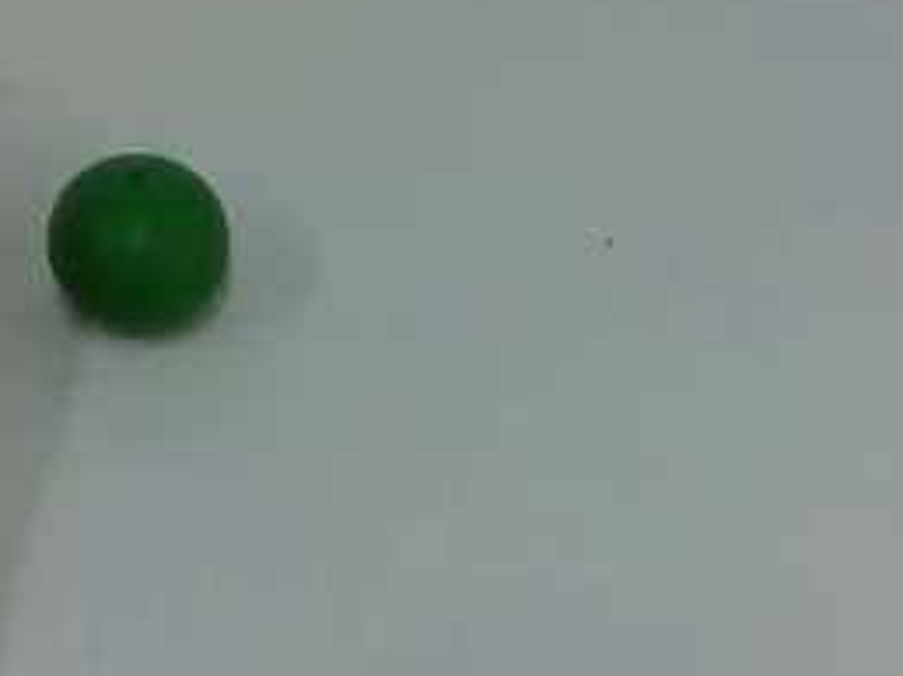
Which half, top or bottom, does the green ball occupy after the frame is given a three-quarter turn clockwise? bottom
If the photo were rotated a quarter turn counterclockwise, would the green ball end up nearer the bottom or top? bottom
